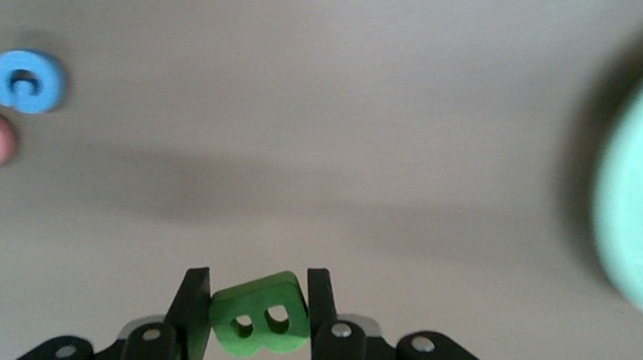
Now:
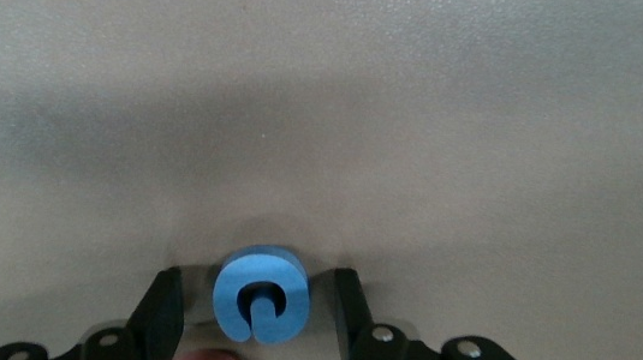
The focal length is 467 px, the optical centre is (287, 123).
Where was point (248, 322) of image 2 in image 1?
[12, 94]
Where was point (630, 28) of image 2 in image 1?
out of view
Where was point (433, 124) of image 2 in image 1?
[161, 1]
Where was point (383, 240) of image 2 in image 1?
[115, 69]
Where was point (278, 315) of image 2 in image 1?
[33, 94]
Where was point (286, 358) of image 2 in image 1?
[38, 129]
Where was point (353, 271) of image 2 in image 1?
on the gripper
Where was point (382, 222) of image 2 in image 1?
[116, 56]
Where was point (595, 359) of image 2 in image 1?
[232, 181]
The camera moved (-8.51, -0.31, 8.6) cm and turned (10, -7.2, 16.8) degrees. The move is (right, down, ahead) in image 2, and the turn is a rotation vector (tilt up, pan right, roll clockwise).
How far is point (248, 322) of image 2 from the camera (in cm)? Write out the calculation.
In image 1: (12, 94)
Lens distortion: small
Without the rotation = (12, 94) rotated by (-10, 7.2, -16.8) degrees = (96, 243)
Parallax in x = 96 − 248 = -152 px
Pixels from centre = 96 − 287 = -191 px
Depth = (focal length × move right − pixels from centre × move ahead) / parallax = (467 × (-8.51) − (-191) × 8.6) / (-152) = (-3974.17 − (-1642.6)) / (-152) = -2331.57 / (-152) = 15.3 cm
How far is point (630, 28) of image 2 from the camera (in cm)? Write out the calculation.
In image 1: out of view, so can't triangulate
Depth ≈ 13.8 cm
